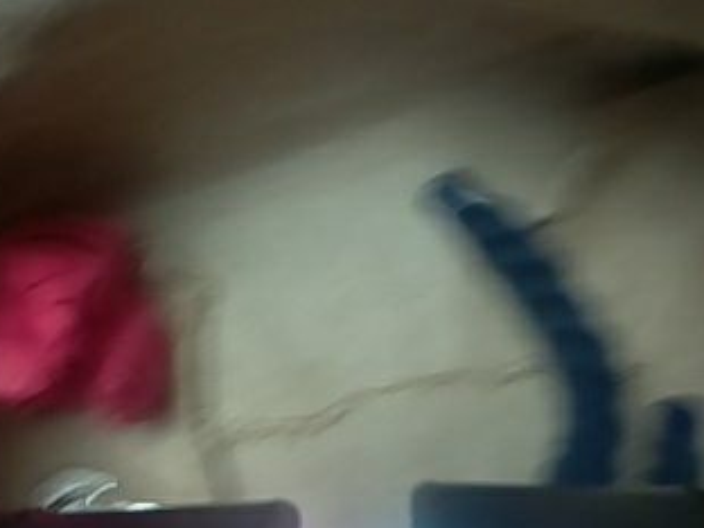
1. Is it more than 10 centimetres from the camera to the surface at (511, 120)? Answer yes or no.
yes
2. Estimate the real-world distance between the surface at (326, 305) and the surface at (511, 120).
approximately 8 centimetres
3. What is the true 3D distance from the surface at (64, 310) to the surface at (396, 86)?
approximately 11 centimetres
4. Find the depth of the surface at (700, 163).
approximately 21 centimetres
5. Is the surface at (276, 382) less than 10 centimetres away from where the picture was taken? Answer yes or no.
no
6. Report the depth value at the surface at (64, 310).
approximately 17 centimetres
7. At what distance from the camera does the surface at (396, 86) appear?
approximately 22 centimetres
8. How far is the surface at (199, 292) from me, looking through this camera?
approximately 21 centimetres
